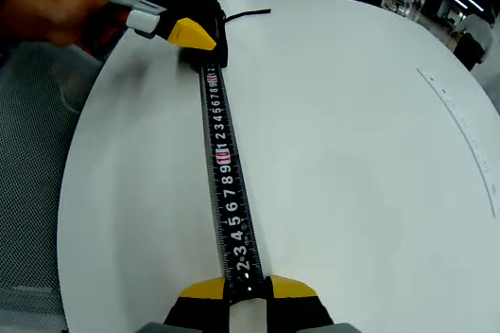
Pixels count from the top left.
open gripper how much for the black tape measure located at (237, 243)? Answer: Width-wise, the black tape measure located at (237, 243) comes in at 2.2 cm.
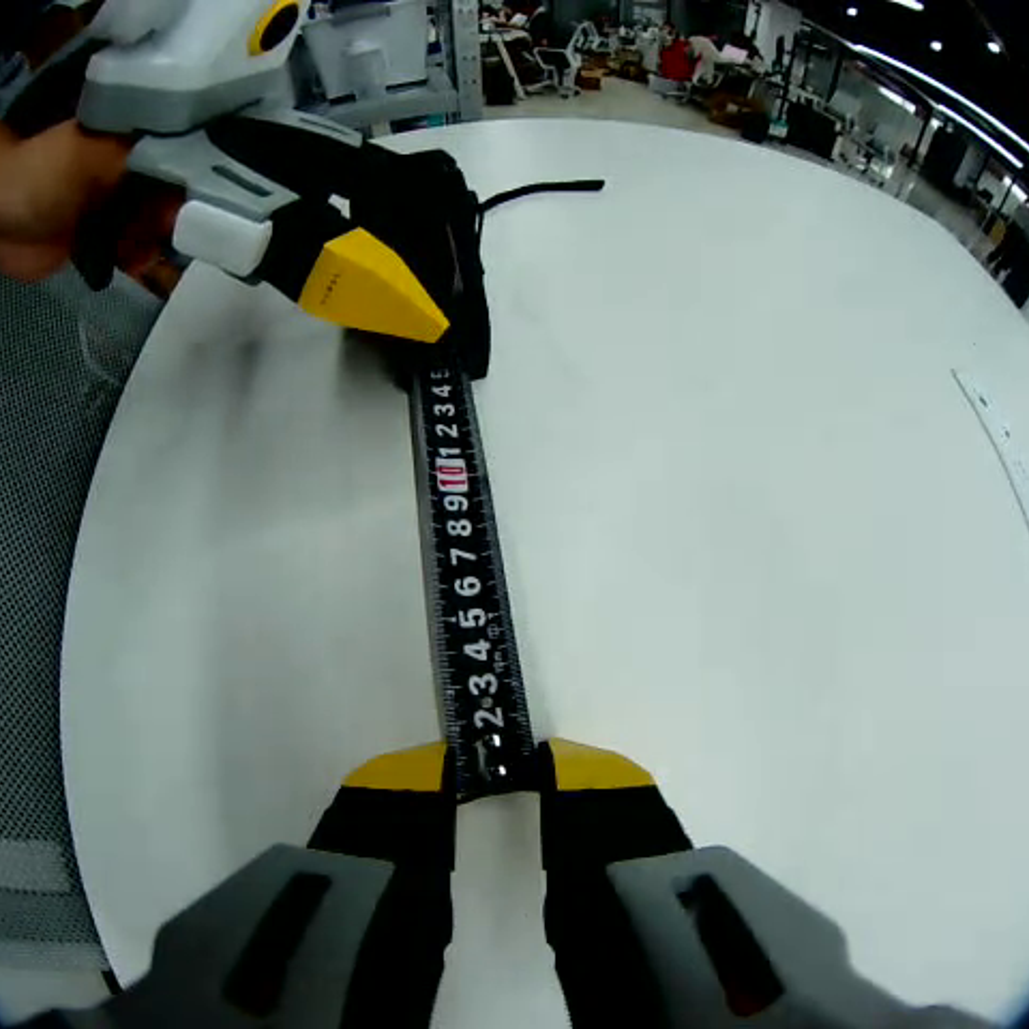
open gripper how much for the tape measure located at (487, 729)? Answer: Width-wise, the tape measure located at (487, 729) comes in at 2.2 cm.
